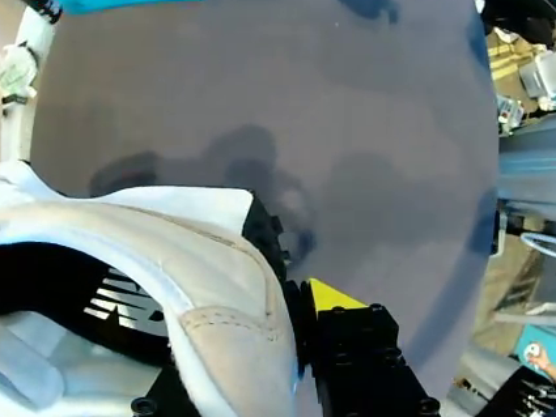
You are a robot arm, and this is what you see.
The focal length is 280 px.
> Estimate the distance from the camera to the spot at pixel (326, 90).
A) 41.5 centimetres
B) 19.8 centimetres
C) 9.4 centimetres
A)
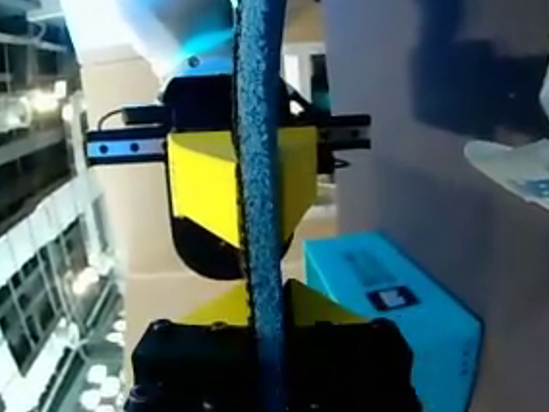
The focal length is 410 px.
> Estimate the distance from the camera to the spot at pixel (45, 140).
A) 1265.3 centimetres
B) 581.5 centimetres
B)
